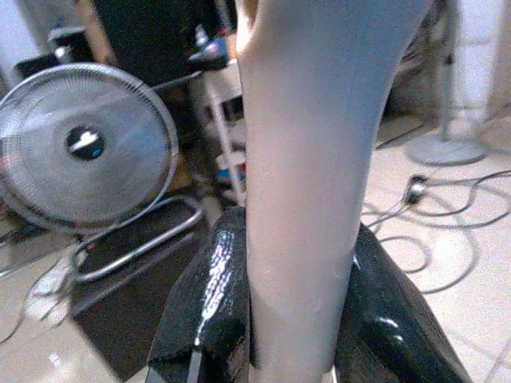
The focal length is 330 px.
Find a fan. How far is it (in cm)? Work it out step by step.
Position in the image: (89, 139)
Edges: (89, 63), (89, 233)
Span in the image = 233 − 63 = 170 px
Physical span ≈ 42.8 cm
Distance from the camera = focal length × physical span ÷ span in the image = 330 × 42.8 ÷ 170 = 83.1 cm
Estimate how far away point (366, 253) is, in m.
0.068
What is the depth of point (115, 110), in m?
0.825
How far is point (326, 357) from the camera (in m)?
0.071
